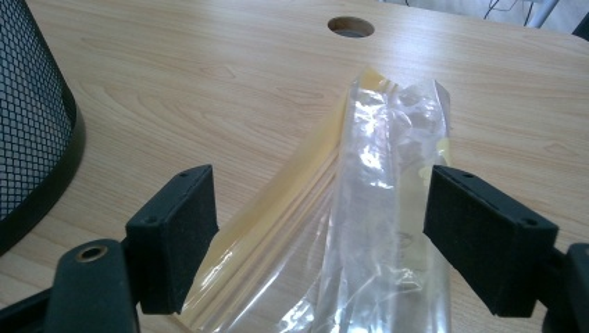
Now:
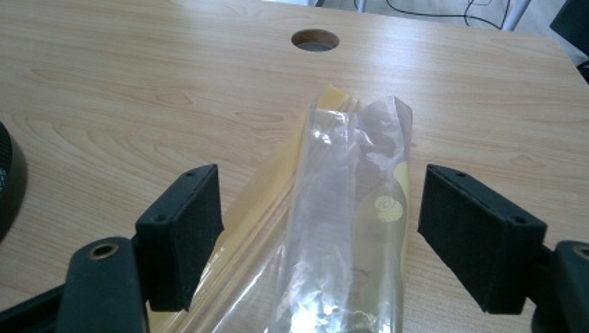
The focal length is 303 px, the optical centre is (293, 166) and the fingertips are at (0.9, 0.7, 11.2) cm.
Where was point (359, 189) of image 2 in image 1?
[400, 162]
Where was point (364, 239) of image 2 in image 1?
[409, 207]
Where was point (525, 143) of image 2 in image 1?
[559, 133]
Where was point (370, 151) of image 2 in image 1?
[409, 131]
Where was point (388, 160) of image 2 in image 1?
[428, 139]
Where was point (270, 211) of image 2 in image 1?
[316, 178]
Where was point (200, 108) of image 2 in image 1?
[244, 82]
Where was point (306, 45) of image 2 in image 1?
[340, 32]
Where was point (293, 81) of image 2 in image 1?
[332, 63]
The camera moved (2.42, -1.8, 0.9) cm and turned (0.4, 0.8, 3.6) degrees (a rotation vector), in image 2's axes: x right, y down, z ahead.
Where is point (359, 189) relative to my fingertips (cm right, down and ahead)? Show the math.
In image 1: (400, 162)
Lens distortion: small
With the camera's turn undone = (400, 162) rotated by (-0.4, -0.8, -3.6) degrees = (395, 158)
Shift in x = 395 − 359 = 36 px
Pixels from centre = 395 − 293 = 102 px
Depth = (focal length × move right − pixels from centre × move ahead) / shift = (303 × 2.42 − 102 × 0.9) / 36 = (733.26 − 91.8) / 36 = 641.46 / 36 = 17.8 cm
Right of the camera = (x − centre x) × depth / focal length = (359 − 293) × 17.8 / 303 = 3.9 cm
Down from the camera = (y − centre y) × depth / focal length = (189 − 166) × 17.8 / 303 = 1.4 cm
From the fingertips = (right, down, depth) − fingertips = (3.9, 1.4, 17.8) − (0.9, 0.7, 11.2) = (3.0, 0.7, 6.6) cm
Would closing now pinch that exact spot? no
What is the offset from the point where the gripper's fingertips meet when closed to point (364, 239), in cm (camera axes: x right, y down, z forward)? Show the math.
In image 1: (409, 207)
Lens distortion: small
With the camera's turn undone = (409, 207) rotated by (-0.4, -0.8, -3.6) degrees = (407, 202)
Shift in x = 407 − 364 = 43 px
Pixels from centre = 407 − 293 = 114 px
Depth = (focal length × move right − pixels from centre × move ahead) / shift = (303 × 2.42 − 114 × 0.9) / 43 = (733.26 − 102.6) / 43 = 630.66 / 43 = 14.7 cm
Right of the camera = (x − centre x) × depth / focal length = (364 − 293) × 14.7 / 303 = 3.4 cm
Down from the camera = (y − centre y) × depth / focal length = (239 − 166) × 14.7 / 303 = 3.5 cm
From the fingertips = (right, down, depth) − fingertips = (3.4, 3.5, 14.7) − (0.9, 0.7, 11.2) = (2.5, 2.8, 3.5) cm
Would closing now pinch that exact spot? no
